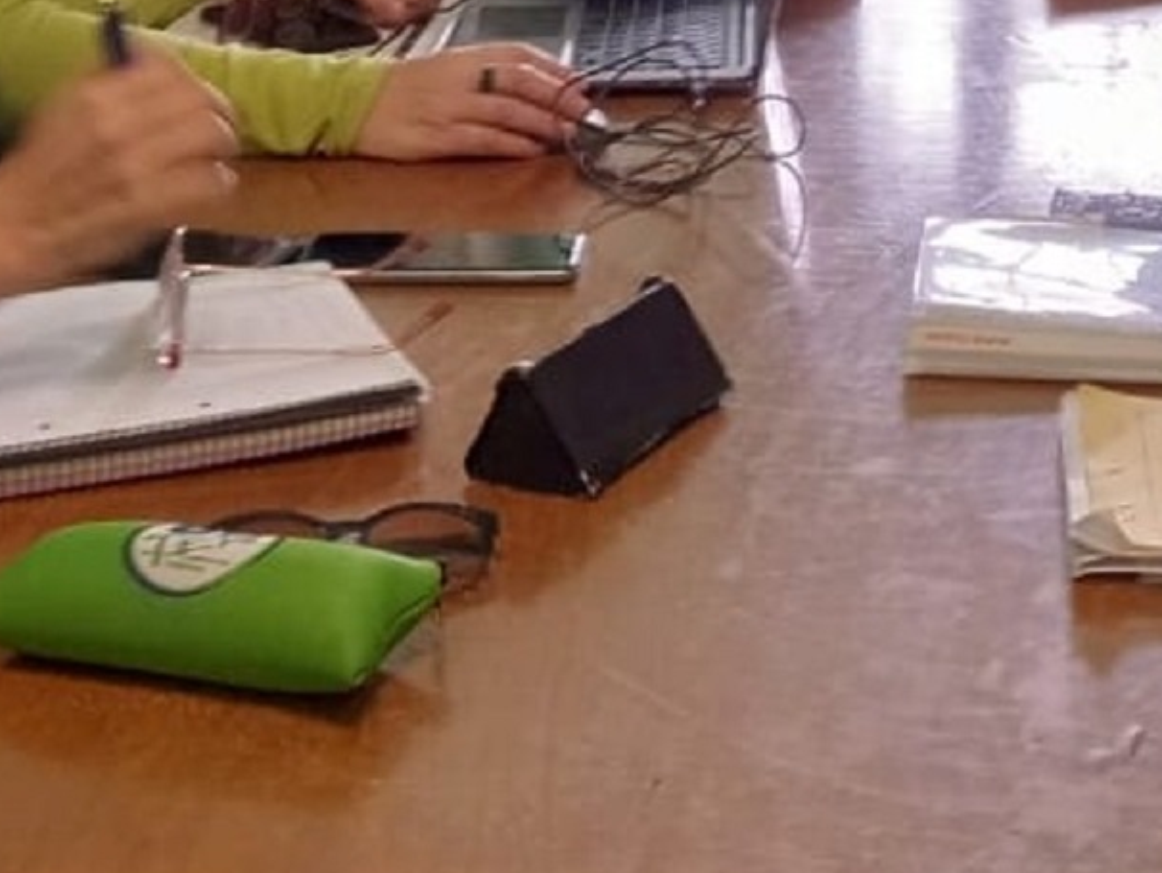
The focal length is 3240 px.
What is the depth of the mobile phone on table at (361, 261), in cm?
189.3
